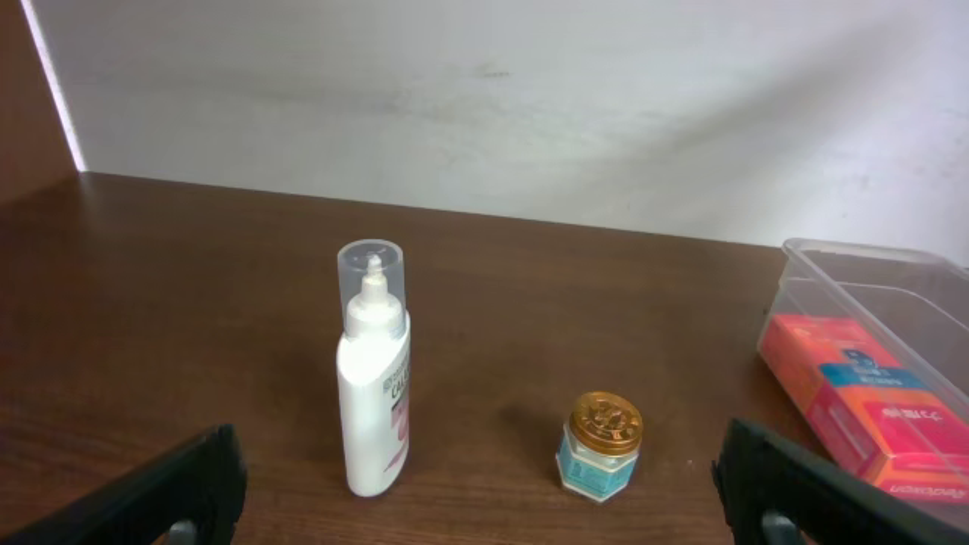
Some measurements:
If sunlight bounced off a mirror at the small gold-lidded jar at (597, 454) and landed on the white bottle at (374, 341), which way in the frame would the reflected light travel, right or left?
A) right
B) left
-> B)
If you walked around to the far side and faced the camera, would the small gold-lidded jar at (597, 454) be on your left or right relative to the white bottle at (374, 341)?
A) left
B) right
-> A)
